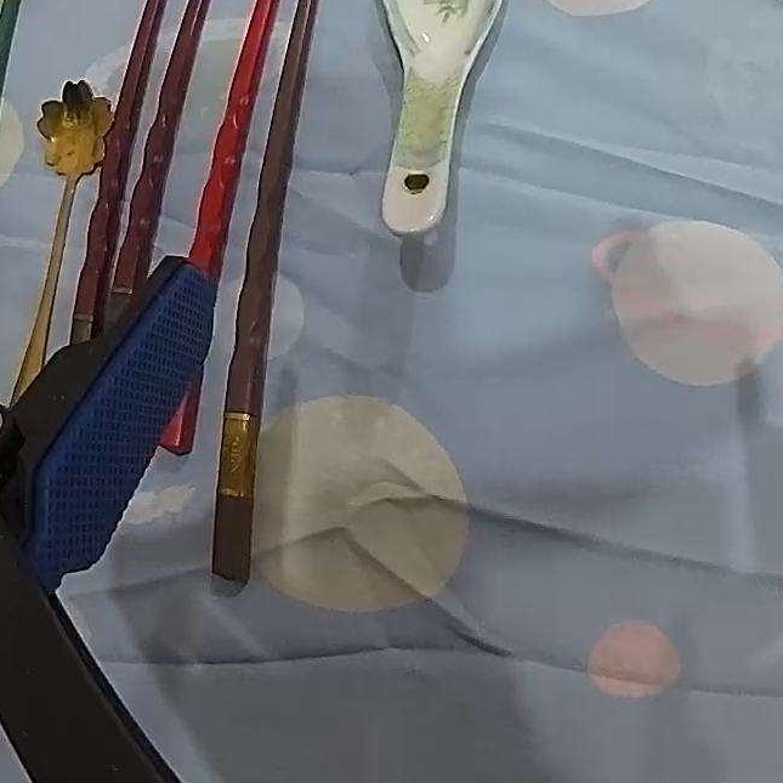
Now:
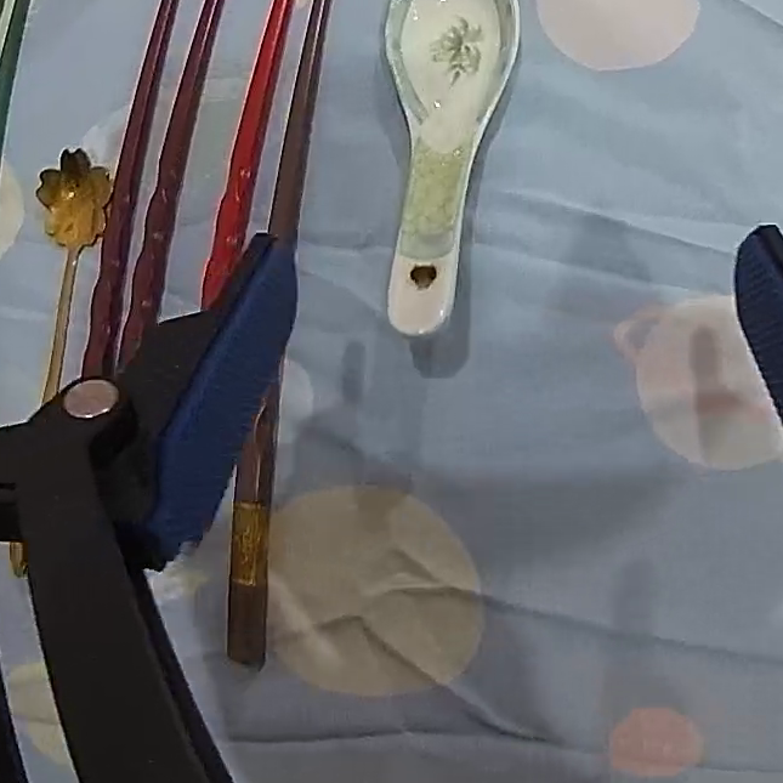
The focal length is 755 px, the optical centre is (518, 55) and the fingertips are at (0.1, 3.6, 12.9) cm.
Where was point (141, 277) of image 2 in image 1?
[139, 199]
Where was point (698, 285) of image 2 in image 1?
[672, 212]
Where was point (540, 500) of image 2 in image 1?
[522, 412]
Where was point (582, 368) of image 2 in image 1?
[561, 286]
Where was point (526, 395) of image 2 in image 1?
[507, 309]
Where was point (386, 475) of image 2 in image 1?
[373, 385]
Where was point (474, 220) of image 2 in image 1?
[461, 147]
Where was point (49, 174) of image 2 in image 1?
[51, 105]
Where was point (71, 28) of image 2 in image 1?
out of view
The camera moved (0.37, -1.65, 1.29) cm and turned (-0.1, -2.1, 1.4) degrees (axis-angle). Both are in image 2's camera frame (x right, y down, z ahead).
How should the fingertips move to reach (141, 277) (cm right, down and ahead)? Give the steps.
Same point in image 1: (139, 199)
Lens distortion: too large to triangulate
Depth by eye ≈ 17.5 cm
Right of the camera ≈ -9.9 cm
Down from the camera ≈ 5.9 cm
Offset = (right, down, depth) − fingertips = (-9.9, 5.9, 17.5) − (0.1, 3.6, 12.9) = (-10.0, 2.3, 4.6) cm
Between the fingers? no
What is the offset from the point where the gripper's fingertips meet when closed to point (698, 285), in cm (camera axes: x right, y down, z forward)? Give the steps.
Same point in image 1: (672, 212)
Lens distortion: too large to triangulate
Depth by eye ≈ 16.8 cm
Right of the camera ≈ 4.2 cm
Down from the camera ≈ 5.4 cm
Offset = (right, down, depth) − fingertips = (4.2, 5.4, 16.8) − (0.1, 3.6, 12.9) = (4.1, 1.8, 3.9) cm
Between the fingers? no
